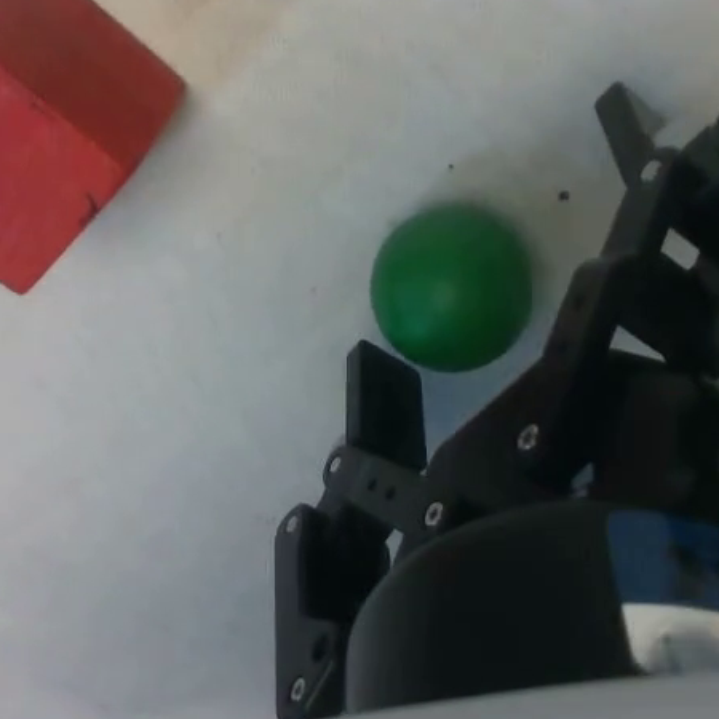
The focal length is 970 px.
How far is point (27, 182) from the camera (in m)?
0.216
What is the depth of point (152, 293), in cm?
29.6
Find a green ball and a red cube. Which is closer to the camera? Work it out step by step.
Green ball: at (451, 277), depth ≈ 23.6 cm
Red cube: at (29, 104), depth ≈ 20.5 cm
Compare the depths: 20.5 < 23.6
Closer: red cube
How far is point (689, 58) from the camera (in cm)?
23.5
